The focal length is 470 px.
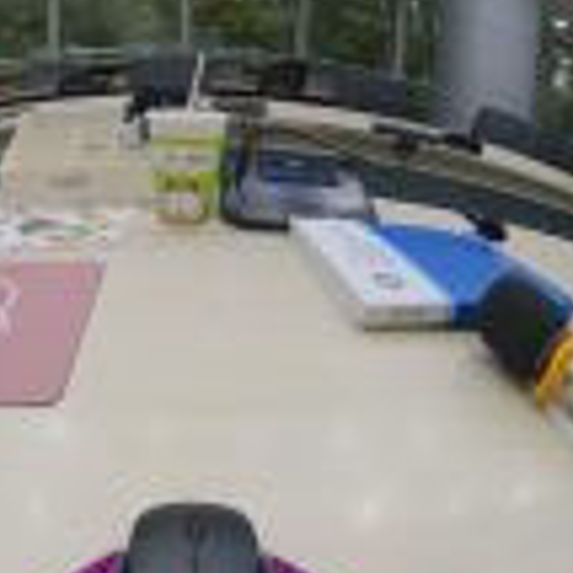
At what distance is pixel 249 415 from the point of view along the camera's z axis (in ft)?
0.910

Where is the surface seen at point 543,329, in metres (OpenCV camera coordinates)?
(0.203, 0.022, 0.324)

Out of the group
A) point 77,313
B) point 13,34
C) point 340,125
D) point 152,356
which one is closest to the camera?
point 152,356

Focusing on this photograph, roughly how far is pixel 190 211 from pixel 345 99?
302.3cm

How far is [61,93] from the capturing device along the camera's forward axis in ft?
7.491

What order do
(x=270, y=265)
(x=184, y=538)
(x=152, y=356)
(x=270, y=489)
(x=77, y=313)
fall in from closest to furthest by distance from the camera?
(x=184, y=538) → (x=270, y=489) → (x=152, y=356) → (x=77, y=313) → (x=270, y=265)

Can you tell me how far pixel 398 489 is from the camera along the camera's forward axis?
242mm

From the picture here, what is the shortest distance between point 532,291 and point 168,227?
0.392 metres

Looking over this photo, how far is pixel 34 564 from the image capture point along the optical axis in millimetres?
161

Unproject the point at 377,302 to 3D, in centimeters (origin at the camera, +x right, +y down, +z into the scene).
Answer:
(7.5, 1.1, 37.9)

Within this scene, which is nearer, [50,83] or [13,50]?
[50,83]

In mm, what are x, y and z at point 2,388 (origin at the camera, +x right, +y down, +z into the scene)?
(-182, 60, 257)

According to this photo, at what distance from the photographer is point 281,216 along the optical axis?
56.1cm

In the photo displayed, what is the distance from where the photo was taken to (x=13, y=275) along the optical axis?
0.394 metres

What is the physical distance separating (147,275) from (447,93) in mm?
4150

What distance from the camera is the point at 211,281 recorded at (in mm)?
428

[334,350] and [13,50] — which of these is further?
[13,50]

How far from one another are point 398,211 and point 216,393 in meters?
0.540

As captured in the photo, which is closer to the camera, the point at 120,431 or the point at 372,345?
the point at 120,431

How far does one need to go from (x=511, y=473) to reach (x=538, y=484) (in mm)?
23

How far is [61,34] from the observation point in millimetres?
4041

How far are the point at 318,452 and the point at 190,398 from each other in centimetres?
8.7

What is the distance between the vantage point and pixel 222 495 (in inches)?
8.67
